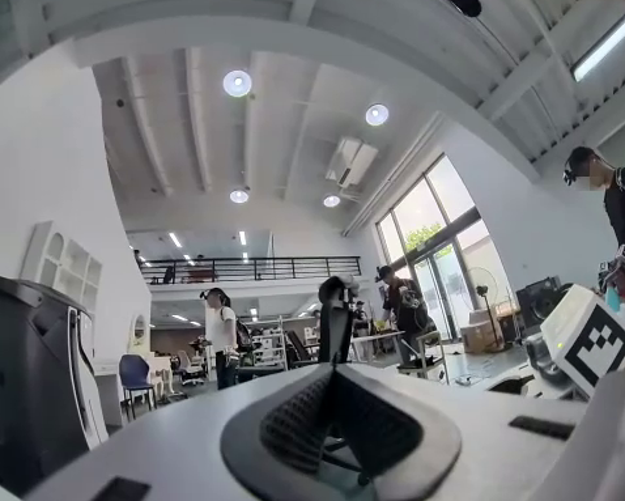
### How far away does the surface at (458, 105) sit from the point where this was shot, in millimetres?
Approximately 1225 mm.

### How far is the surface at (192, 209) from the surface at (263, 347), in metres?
I'd say 5.334 m.

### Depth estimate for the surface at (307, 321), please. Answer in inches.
The camera is 260.2 in from the surface at (307, 321).

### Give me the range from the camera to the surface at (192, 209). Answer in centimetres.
The depth is 634.6 cm.

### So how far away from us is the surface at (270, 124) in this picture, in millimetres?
Depth: 4950 mm.

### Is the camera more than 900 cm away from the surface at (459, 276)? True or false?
false

